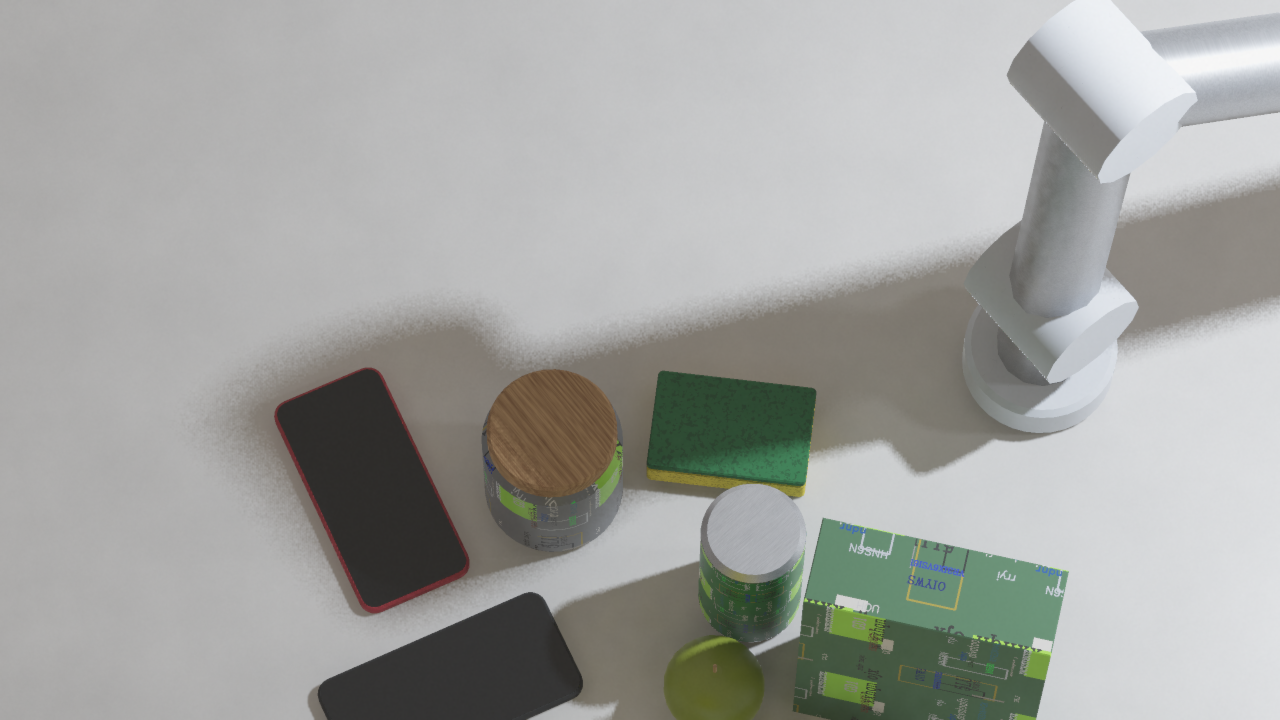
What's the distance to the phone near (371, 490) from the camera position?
The camera is 340 cm from the phone near (371, 490).
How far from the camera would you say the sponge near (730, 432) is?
That's 340 cm.
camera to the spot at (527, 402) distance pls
It's about 332 cm away.
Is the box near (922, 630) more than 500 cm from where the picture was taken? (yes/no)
No.
